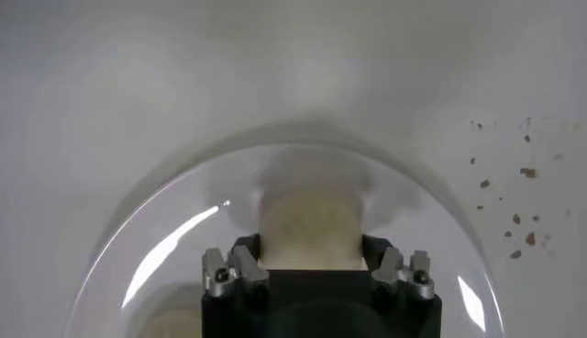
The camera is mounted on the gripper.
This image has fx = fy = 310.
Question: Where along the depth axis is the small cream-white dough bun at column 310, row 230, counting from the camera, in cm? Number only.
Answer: 23

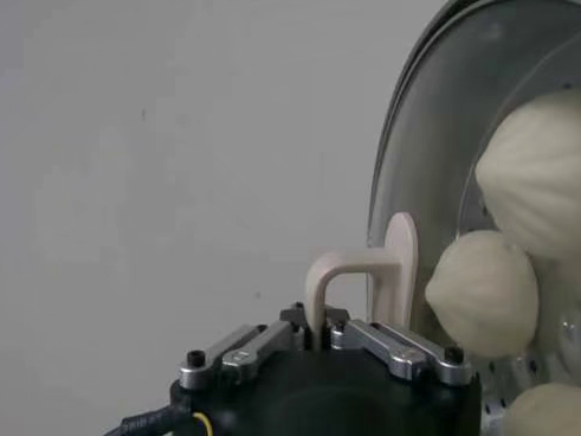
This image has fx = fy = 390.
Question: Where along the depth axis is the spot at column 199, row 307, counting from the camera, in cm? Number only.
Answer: 50

